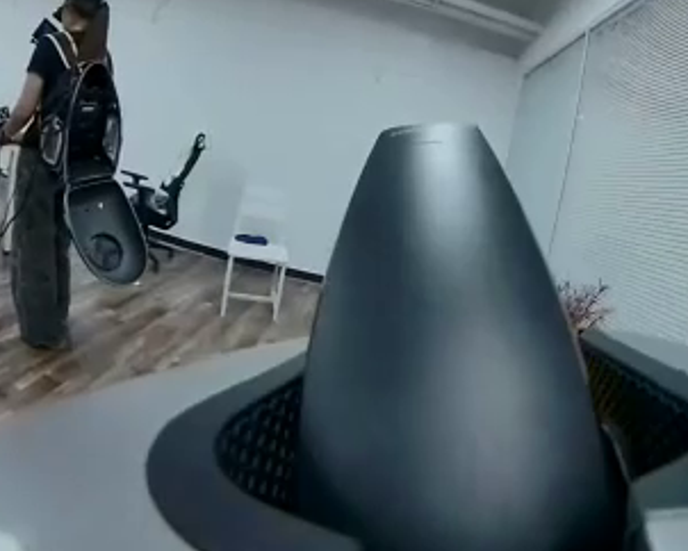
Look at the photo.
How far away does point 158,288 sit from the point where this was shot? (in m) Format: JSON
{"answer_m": 2.63}
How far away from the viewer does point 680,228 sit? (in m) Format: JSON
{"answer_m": 0.85}
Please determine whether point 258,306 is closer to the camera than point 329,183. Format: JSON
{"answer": true}
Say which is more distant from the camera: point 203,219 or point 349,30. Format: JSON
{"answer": "point 203,219"}
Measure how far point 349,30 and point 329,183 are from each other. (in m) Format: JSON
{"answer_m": 1.49}
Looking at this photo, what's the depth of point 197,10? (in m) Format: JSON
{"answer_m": 2.86}
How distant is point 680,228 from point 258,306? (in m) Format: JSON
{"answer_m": 2.63}
